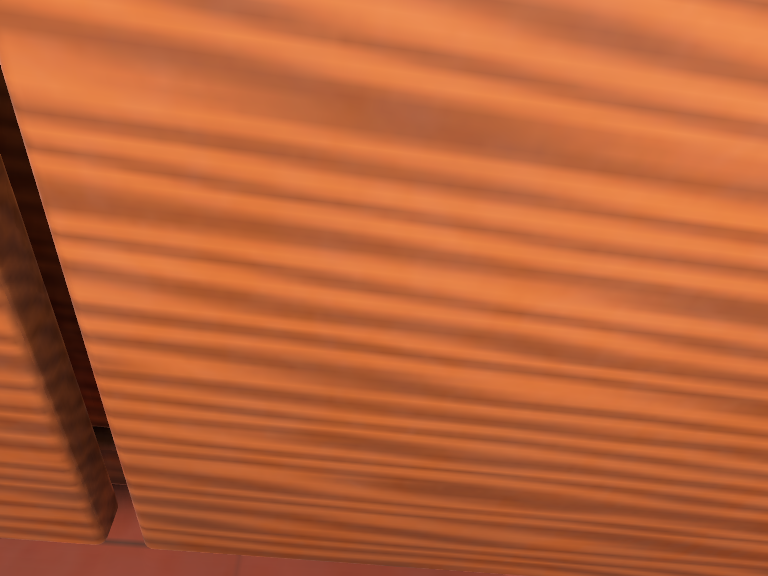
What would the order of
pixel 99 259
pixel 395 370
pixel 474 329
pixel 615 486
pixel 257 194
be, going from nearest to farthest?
pixel 257 194, pixel 99 259, pixel 474 329, pixel 395 370, pixel 615 486

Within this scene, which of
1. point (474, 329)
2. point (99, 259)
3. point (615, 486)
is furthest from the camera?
point (615, 486)

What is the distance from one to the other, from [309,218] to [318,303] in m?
0.052

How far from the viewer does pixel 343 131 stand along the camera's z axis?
0.229m

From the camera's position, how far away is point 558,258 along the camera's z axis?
0.272 metres

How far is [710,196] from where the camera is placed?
0.812 ft

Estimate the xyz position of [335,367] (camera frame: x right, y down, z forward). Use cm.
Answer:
(-2.7, 4.4, 32.7)

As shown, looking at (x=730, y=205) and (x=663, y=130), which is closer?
(x=663, y=130)

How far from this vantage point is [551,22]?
0.201m

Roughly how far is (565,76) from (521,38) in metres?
0.022

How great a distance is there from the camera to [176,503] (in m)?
0.436

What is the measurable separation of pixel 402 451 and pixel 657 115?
0.829 ft

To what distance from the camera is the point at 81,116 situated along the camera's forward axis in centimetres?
22.6

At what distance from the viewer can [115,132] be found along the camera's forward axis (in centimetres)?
23.1

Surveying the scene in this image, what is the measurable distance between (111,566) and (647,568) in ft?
1.670

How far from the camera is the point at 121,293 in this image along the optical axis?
0.952ft

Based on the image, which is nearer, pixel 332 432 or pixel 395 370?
pixel 395 370

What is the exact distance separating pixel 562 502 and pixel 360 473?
0.150 metres

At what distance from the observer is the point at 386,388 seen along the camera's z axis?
0.339 m

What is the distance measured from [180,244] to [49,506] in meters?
0.297

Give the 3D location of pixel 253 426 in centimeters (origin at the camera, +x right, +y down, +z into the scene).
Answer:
(-8.1, 8.6, 36.7)

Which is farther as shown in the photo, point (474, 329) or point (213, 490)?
point (213, 490)

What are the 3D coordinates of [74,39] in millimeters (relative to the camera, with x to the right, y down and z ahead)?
(-109, -87, 207)
